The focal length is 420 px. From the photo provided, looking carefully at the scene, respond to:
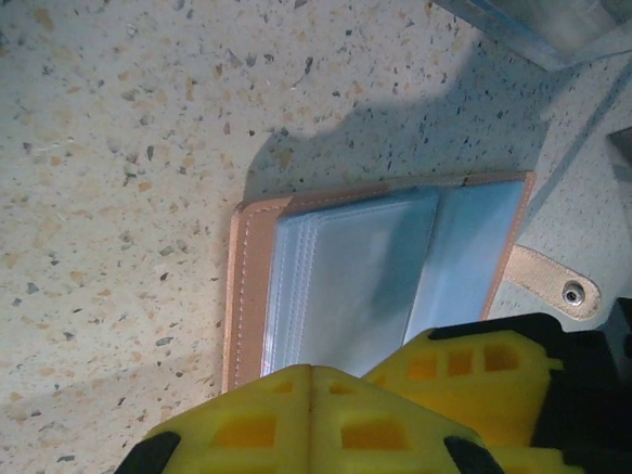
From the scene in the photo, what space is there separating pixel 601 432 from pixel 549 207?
0.169m

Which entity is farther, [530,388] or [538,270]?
[538,270]

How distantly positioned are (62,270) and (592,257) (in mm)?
398

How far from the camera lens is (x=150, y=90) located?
86 mm

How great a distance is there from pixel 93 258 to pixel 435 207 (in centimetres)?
11.0

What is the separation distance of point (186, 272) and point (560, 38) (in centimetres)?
16.2

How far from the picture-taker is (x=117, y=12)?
0.077 metres

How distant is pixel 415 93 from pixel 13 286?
12.3 cm

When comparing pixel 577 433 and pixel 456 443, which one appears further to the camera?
pixel 577 433

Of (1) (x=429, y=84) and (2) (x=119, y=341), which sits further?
(1) (x=429, y=84)

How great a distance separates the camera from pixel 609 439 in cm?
11.1

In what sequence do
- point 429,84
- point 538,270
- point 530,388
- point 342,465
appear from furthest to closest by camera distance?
point 538,270 → point 429,84 → point 530,388 → point 342,465

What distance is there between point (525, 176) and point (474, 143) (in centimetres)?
4.0

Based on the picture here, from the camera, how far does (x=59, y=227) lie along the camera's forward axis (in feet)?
0.279

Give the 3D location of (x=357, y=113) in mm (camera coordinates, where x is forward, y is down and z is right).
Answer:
(125, -37, 12)

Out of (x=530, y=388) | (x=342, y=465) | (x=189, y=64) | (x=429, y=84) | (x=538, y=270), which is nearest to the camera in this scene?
(x=342, y=465)

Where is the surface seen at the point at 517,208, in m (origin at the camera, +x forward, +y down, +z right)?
(0.199, -0.013, 0.094)

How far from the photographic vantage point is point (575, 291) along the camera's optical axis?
20.2 cm

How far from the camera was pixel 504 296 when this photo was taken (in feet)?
0.862

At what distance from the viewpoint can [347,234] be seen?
126 millimetres

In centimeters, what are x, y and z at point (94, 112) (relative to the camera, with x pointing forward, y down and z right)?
(8.1, -2.4, -4.3)

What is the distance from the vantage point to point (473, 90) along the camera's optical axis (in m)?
0.158

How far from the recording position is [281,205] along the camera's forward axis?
0.370 ft
